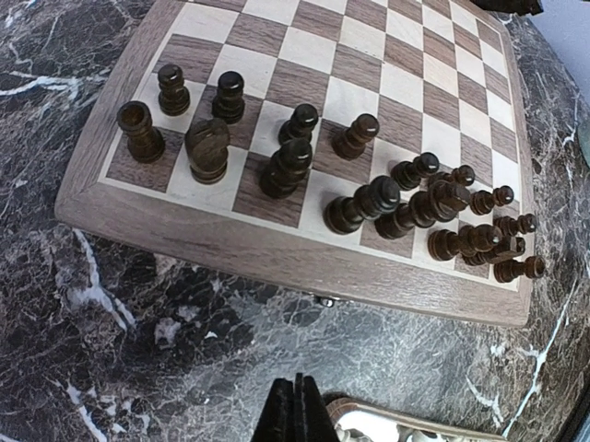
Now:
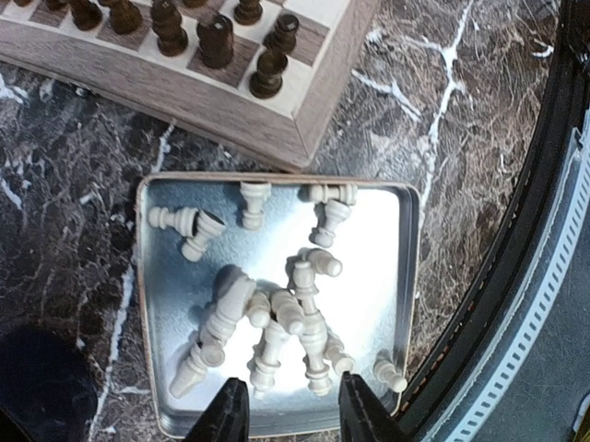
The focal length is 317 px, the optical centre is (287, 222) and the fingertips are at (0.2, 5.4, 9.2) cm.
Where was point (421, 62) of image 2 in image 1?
[521, 372]
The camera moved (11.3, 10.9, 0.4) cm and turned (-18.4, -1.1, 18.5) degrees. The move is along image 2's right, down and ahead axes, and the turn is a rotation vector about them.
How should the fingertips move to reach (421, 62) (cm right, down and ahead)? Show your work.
Same point in image 1: (521, 372)
Lens distortion: too large to triangulate
Depth by eye ≈ 19.7 cm
Right of the camera ≈ 9.9 cm
Down from the camera ≈ -11.7 cm
From the fingertips = (right, down, depth) − fingertips = (9.9, -11.7, 19.7) − (0.2, 5.4, 9.2) = (9.7, -17.1, 10.5) cm
Between the fingers? no
